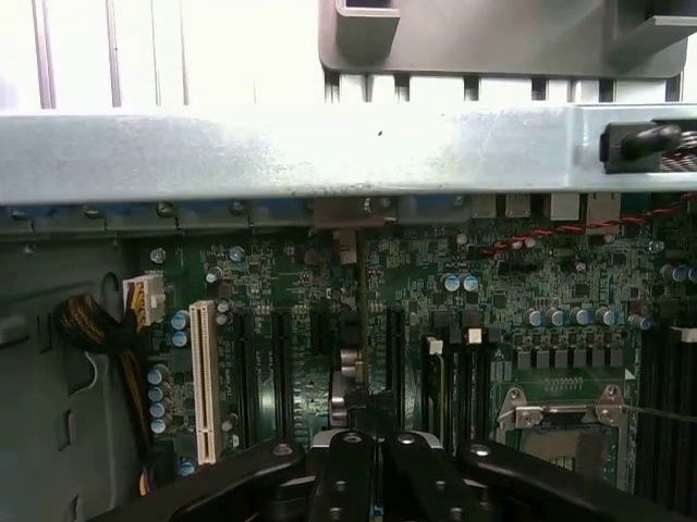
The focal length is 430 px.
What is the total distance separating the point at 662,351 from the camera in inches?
9.36

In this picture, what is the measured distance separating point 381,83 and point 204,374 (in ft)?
0.612

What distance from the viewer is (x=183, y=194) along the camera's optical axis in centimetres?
7.8

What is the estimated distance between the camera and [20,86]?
0.758 ft

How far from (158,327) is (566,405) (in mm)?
230

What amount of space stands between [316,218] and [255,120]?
43 millimetres

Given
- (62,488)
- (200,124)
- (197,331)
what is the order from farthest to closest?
1. (197,331)
2. (62,488)
3. (200,124)

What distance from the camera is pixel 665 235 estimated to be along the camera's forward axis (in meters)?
0.234

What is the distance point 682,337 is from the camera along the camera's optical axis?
0.222m

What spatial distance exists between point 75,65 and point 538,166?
0.257 meters

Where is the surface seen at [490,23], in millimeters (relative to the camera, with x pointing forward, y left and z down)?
(237, -80, -136)

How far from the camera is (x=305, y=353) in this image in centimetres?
23.4

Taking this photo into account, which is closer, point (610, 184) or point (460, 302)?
point (610, 184)

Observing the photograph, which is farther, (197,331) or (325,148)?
(197,331)

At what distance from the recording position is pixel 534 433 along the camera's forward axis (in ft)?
0.786

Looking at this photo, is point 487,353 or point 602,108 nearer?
point 602,108

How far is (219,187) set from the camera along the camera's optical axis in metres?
0.078

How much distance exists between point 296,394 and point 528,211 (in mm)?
156

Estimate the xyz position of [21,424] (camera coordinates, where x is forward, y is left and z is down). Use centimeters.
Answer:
(15.1, 11.6, 5.6)

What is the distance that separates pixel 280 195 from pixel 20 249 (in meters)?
0.127

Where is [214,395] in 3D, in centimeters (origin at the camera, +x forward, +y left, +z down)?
(22.7, 7.1, 6.8)

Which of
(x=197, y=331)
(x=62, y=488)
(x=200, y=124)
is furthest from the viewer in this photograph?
(x=197, y=331)

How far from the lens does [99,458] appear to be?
0.199 meters
